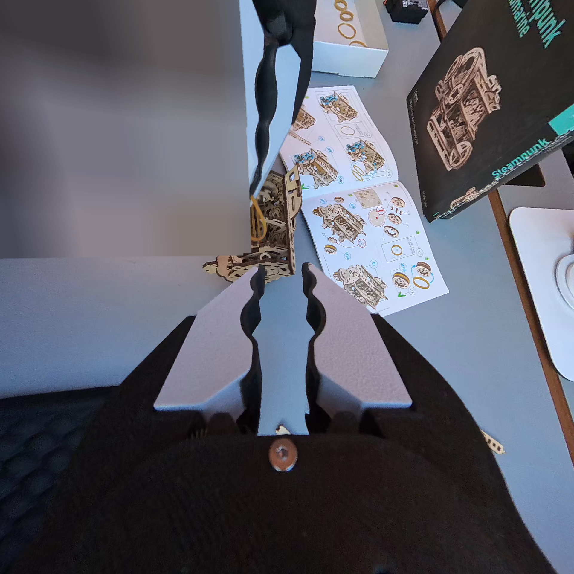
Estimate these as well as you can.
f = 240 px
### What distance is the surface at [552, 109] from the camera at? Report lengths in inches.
Close to 6.8 in.

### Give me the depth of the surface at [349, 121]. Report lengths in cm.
31.3 cm or so.

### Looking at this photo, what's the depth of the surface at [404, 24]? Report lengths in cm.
Somewhere near 38.7 cm.

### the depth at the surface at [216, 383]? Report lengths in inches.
The camera is 2.7 in from the surface at [216, 383].

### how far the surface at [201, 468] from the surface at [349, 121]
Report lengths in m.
About 0.378 m.

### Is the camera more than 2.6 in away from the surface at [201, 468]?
No

